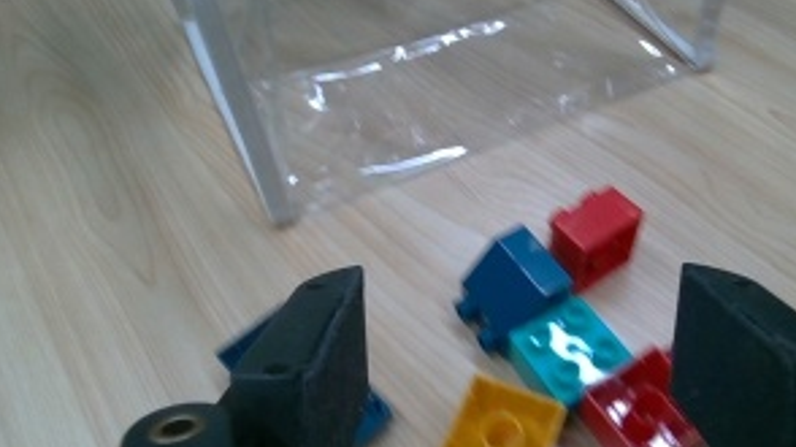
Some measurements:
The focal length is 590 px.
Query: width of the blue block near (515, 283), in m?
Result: 0.030 metres
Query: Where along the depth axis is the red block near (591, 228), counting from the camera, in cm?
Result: 22.0 centimetres
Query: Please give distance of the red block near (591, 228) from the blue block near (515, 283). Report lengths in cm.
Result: 3.6 centimetres
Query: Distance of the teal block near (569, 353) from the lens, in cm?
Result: 20.5 centimetres
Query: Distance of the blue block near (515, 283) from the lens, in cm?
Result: 21.2 centimetres
